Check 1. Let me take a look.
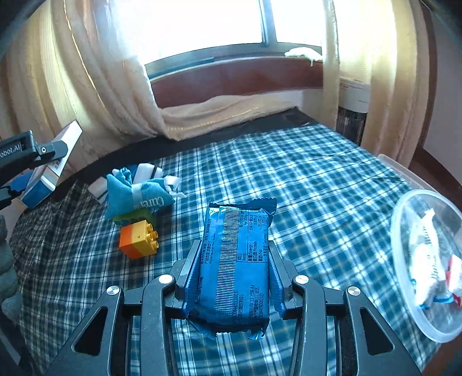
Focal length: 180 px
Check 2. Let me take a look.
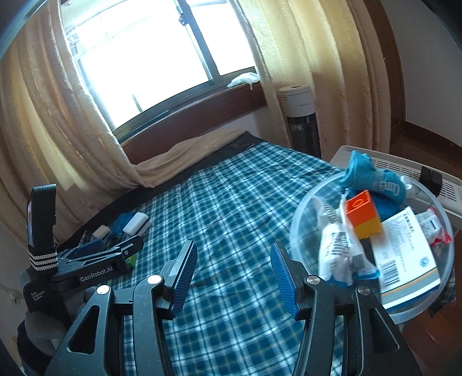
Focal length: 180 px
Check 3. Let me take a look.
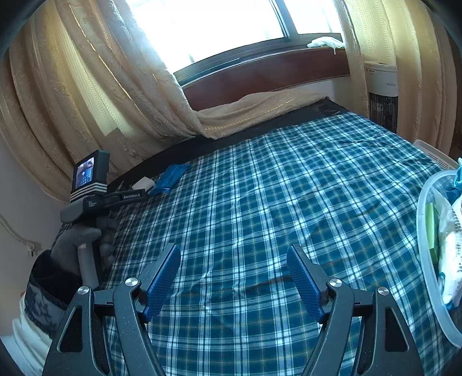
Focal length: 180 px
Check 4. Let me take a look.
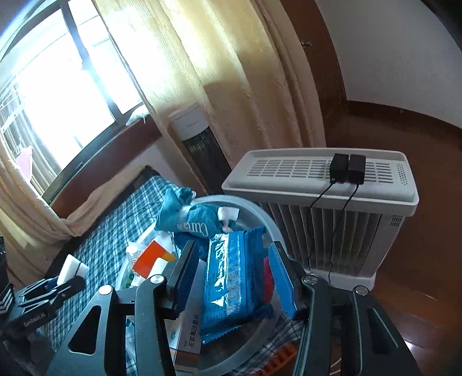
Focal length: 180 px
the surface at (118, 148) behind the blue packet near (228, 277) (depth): 0.447 m
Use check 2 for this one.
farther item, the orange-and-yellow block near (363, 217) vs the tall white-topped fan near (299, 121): the tall white-topped fan
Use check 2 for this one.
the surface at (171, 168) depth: 0.543 m
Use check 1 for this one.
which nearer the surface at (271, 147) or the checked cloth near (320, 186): the checked cloth near (320, 186)
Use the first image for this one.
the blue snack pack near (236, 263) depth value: 0.095 m
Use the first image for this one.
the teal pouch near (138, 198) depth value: 0.211 m
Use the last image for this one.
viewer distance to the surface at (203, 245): 0.192 m
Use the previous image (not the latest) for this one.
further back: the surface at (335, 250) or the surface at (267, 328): the surface at (335, 250)
